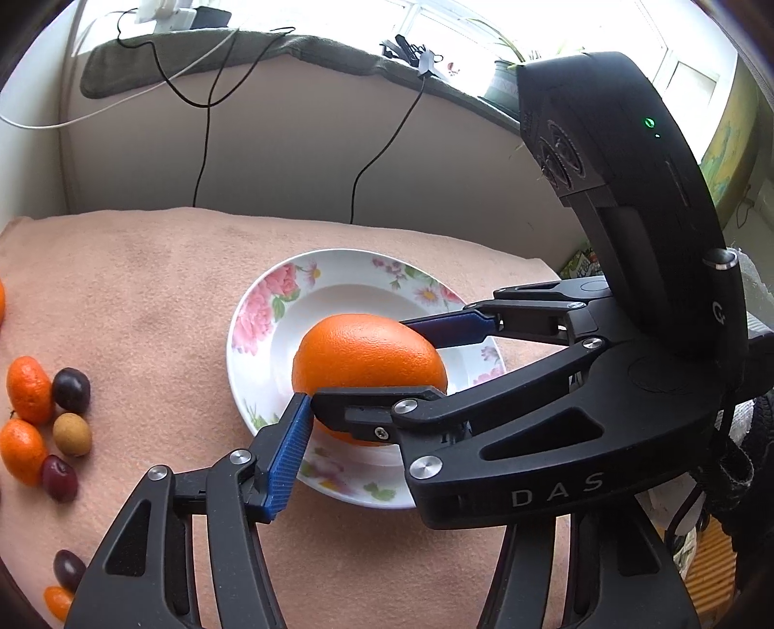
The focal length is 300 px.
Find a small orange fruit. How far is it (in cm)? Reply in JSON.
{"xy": [348, 350], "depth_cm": 11.9}
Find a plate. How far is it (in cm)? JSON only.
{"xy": [310, 287], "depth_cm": 19.7}
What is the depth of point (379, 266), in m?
0.227
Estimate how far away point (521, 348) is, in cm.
27.2
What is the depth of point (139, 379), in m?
0.128
